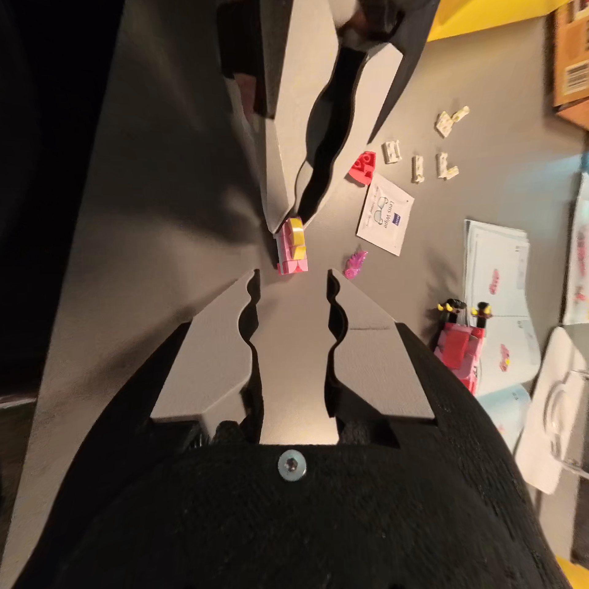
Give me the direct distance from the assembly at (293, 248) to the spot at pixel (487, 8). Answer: 26.7 centimetres.
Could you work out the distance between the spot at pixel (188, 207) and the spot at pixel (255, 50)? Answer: 8.2 centimetres.
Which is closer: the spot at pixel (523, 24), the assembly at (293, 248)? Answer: The assembly at (293, 248).
